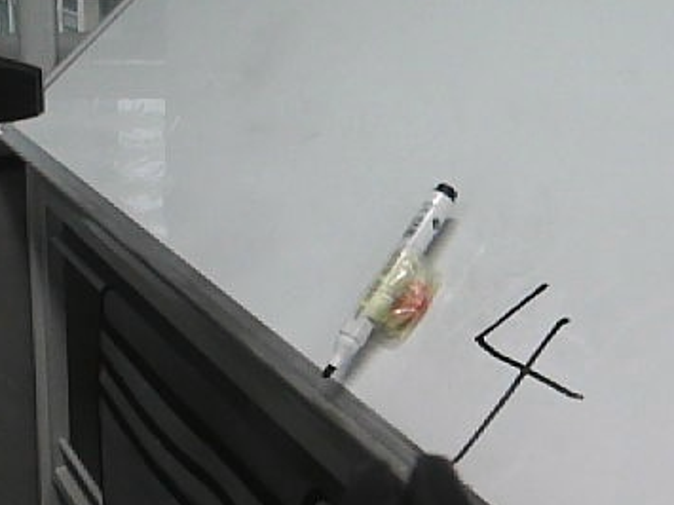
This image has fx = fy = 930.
Depth to the point at (122, 437), please.
A) 92.9 cm B) 175.3 cm C) 49.2 cm D) 330.9 cm
A
distance camera the point at (259, 490)
A) 68.7 cm B) 135.1 cm
A
How far back from the lens is the point at (447, 0)?
A) 66.9 cm B) 118.0 cm
A
